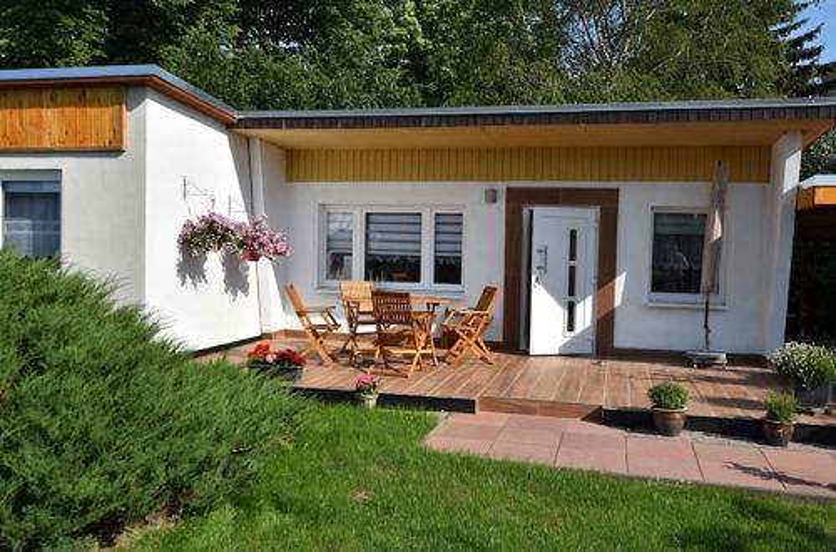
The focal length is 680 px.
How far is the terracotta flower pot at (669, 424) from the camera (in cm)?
563.1
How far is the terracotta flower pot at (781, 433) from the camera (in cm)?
542.6
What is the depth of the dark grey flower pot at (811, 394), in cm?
608.6
